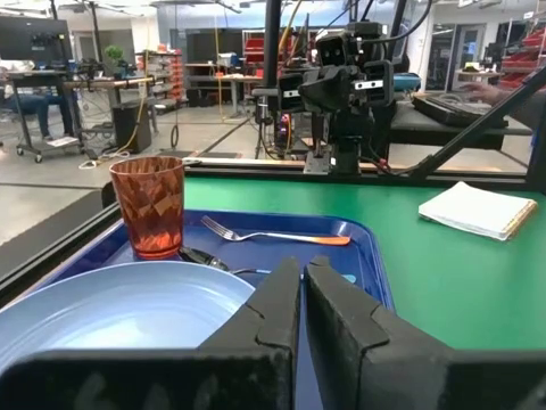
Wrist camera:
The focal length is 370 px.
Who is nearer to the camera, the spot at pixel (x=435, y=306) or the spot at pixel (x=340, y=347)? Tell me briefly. The spot at pixel (x=340, y=347) sits closer.
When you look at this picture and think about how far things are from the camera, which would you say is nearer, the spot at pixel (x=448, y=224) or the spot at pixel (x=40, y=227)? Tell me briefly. the spot at pixel (x=448, y=224)
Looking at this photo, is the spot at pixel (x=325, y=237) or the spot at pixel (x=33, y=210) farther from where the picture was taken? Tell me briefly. It's the spot at pixel (x=33, y=210).
